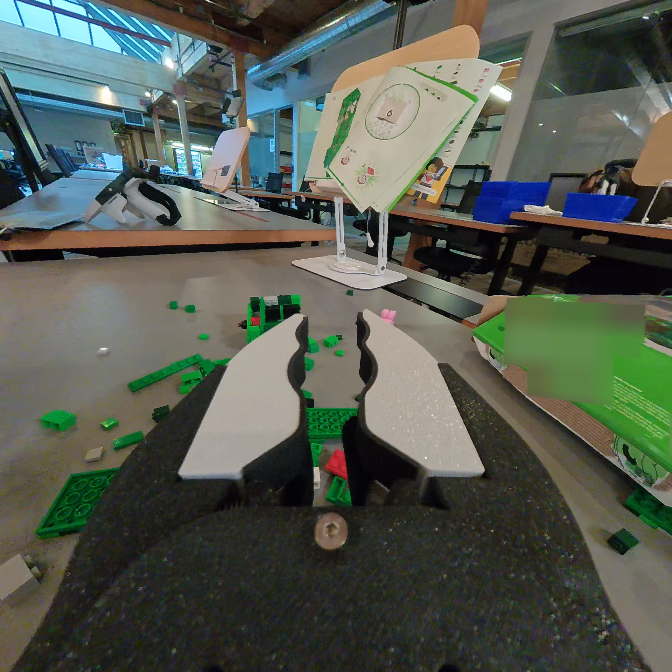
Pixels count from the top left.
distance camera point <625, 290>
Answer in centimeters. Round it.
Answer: ~131 centimeters.
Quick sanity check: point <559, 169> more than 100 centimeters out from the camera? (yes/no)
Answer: Yes.
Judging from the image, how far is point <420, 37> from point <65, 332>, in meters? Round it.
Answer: ~5.06 meters.
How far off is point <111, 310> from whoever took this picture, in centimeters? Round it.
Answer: ~36 centimeters.
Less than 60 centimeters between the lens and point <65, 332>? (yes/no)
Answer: Yes.
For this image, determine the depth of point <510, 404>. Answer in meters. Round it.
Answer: ~0.27 meters.
